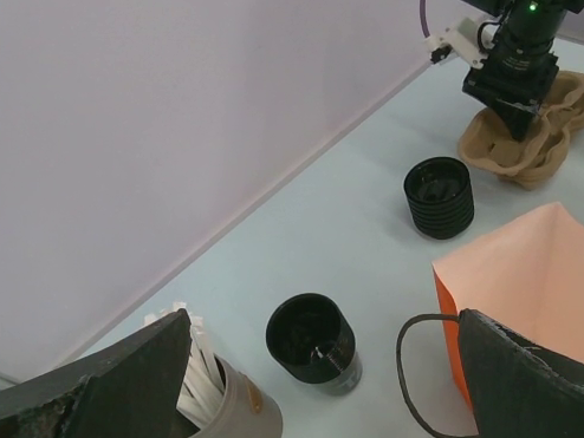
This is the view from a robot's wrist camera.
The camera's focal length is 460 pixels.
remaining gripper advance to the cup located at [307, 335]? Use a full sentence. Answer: The along-axis distance from the fingertips to the cup located at [307, 335] works out to 214 millimeters.
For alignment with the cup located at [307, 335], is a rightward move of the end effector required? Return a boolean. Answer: False
